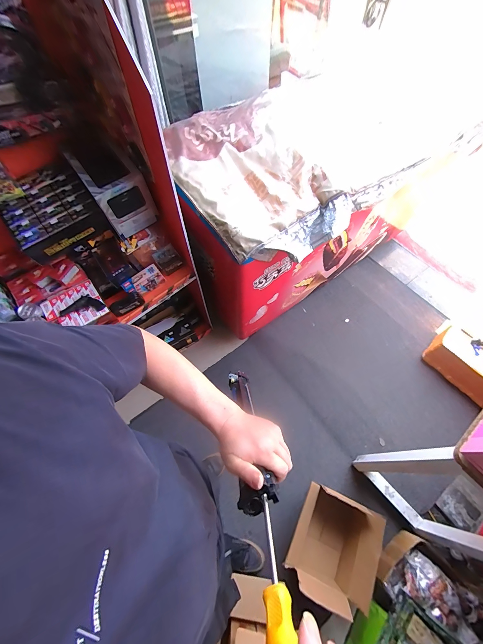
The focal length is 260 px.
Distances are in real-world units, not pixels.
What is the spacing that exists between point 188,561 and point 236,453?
0.127 m

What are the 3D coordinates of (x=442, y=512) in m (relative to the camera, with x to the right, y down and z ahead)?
(0.891, 0.847, 1.158)

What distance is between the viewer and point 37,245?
0.800 m

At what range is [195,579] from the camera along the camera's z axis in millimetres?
317

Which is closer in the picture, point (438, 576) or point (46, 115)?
point (46, 115)

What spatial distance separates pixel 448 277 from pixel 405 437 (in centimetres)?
124.4

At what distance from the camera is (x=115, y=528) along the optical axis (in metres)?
0.233

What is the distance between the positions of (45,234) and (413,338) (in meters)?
1.803

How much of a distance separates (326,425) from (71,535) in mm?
1307

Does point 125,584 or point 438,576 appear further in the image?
point 438,576

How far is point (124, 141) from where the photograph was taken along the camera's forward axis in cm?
76.7

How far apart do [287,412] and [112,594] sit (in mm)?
1204

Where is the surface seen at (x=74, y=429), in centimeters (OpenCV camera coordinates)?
(-15.5, 10.0, 24.3)

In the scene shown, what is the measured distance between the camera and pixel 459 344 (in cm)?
133.3

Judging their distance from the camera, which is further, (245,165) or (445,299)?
(445,299)

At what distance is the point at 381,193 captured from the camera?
1045mm

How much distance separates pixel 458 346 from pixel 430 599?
1.044 metres

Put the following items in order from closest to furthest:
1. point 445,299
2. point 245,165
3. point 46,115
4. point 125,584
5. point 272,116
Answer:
point 125,584, point 46,115, point 245,165, point 272,116, point 445,299

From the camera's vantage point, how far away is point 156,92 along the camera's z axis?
1042 mm

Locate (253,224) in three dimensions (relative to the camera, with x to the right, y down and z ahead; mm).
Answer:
(40, -316, 847)

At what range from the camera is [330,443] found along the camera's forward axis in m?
1.289

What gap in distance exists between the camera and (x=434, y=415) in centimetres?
130.6

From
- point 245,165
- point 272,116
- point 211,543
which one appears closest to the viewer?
point 211,543
